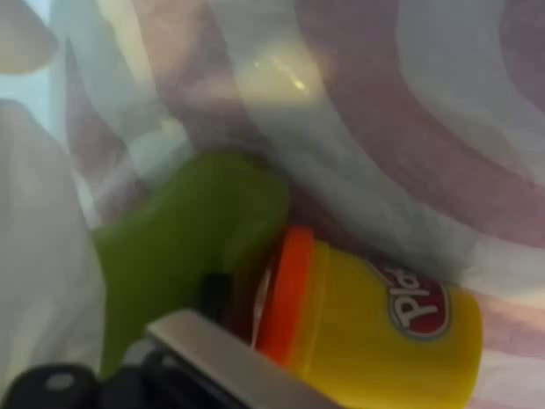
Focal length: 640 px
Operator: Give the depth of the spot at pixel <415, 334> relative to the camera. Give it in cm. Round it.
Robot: 17 cm
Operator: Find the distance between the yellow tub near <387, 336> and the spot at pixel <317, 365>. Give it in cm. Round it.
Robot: 2 cm
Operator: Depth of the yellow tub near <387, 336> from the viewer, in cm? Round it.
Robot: 16 cm
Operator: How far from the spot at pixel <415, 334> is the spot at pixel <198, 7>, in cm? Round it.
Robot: 10 cm
